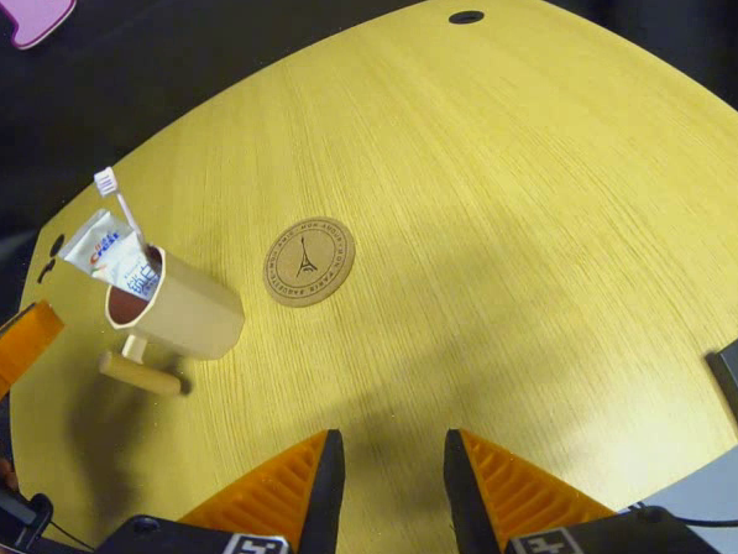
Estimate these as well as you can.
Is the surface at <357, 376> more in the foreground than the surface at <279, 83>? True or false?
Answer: true
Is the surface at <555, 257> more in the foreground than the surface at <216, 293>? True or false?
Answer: true
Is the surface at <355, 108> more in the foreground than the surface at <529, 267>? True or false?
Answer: false
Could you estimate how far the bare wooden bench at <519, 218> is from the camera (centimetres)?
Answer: 29.8
